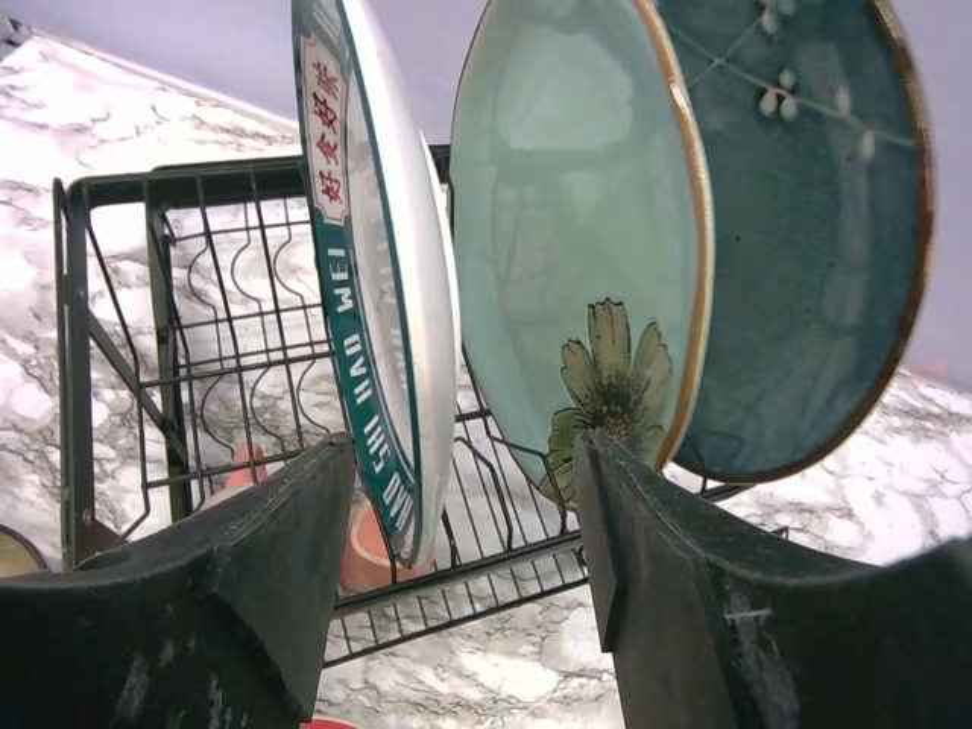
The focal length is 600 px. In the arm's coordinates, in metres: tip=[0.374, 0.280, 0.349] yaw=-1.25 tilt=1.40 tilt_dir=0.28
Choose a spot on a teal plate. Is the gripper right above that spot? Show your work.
Teal plate: pixel (582, 211)
Going straight down, the gripper lands at: (398, 624)
Offset right in the picture ≈ 0.039 m
Offset up in the picture ≈ 0.090 m
Picture right, in the arm's axes = (cos(yaw), sin(yaw)) = (cos(-1.25), sin(-1.25)) = (0.315, -0.949)
Picture up, in the arm's axes = (-sin(yaw), cos(yaw)) = (0.949, 0.315)
Move = offset right · picture right + offset up · picture up = 0.039 · (0.315, -0.949) + 0.090 · (0.949, 0.315) = (0.098, -0.009) m
New position = tip + move = (0.374, 0.280) + (0.098, -0.009) = (0.472, 0.271) m
Distance to move = √(0.098² + (-0.009)²) = 0.098 m
Lined up (within 0.02 m)? 0.098 ≥ 0.02, so no
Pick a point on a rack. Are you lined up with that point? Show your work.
Rack: pixel (193, 342)
Going straight down, the gripper lands at: (398, 624)
Offset right in the picture ≈ -0.185 m
Offset up in the picture ≈ 0.214 m
Picture right, in the arm's axes = (cos(yaw), sin(yaw)) = (cos(-1.25), sin(-1.25)) = (0.315, -0.949)
Picture up, in the arm's axes = (-sin(yaw), cos(yaw)) = (0.949, 0.315)
Move = offset right · picture right + offset up · picture up = -0.185 · (0.315, -0.949) + 0.214 · (0.949, 0.315) = (0.145, 0.243) m
New position = tip + move = (0.374, 0.280) + (0.145, 0.243) = (0.519, 0.523) m
Distance to move = √(0.145² + 0.243²) = 0.283 m
Lined up (within 0.02 m)? 0.283 ≥ 0.02, so no
